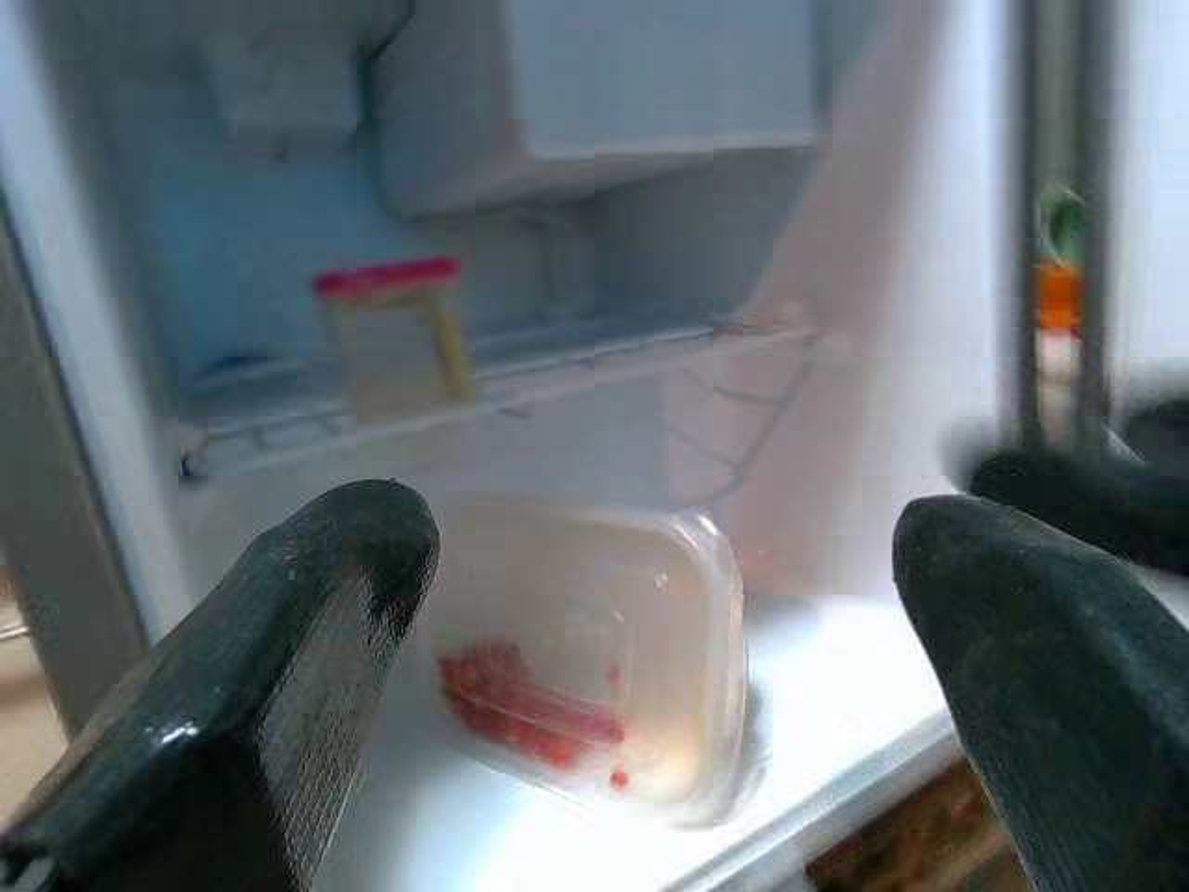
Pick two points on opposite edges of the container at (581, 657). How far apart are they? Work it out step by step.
Real size ~ 13.7 cm
Endpoints: (569, 796), (595, 510)
Apparent size = sqrt((595 - 569)**2 + (796 - 510)**2) = 287 px
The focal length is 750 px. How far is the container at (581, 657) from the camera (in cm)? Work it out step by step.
Distance from the camera = focal length * real size / apparent size = 750 * 13.7 / 287 = 35.8 cm
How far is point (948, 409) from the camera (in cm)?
38.0
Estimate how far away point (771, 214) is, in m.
0.443
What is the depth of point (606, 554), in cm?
33.4
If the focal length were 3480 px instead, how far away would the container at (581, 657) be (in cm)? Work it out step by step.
Distance from the camera = focal length * real size / apparent size = 3480 * 13.7 / 287 = 166.1 cm
